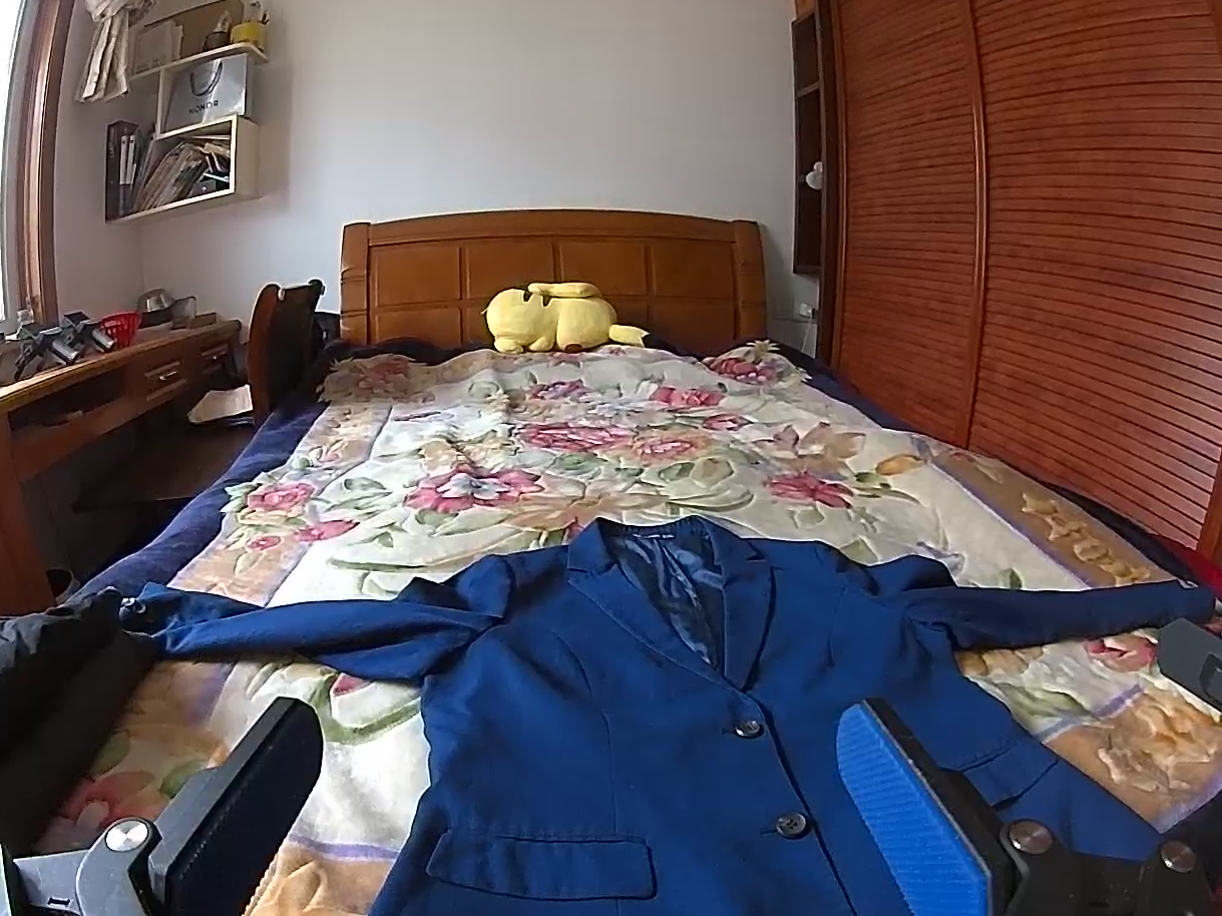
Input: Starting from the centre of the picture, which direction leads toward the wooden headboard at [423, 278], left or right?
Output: Left.
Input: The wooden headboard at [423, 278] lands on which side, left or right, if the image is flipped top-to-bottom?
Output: Left.
